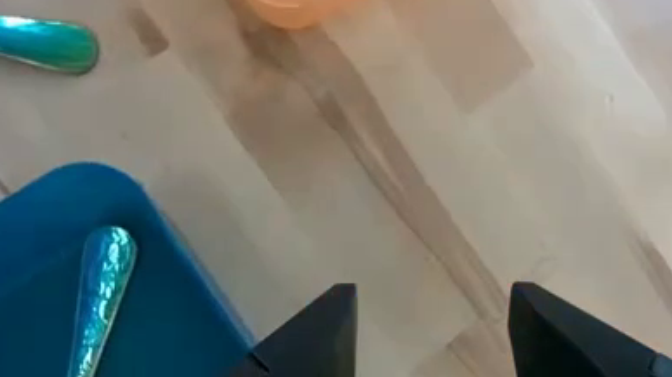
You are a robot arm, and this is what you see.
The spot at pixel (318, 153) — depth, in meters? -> About 0.250 meters from the camera.
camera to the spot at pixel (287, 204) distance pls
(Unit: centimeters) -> 24.7 centimeters.
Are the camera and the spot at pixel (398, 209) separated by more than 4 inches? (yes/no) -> yes
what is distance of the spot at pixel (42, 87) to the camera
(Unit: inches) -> Its depth is about 9.6 inches.
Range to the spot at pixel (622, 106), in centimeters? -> The camera is 26.6 centimeters from the spot at pixel (622, 106).
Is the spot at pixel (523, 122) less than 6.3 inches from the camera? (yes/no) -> no
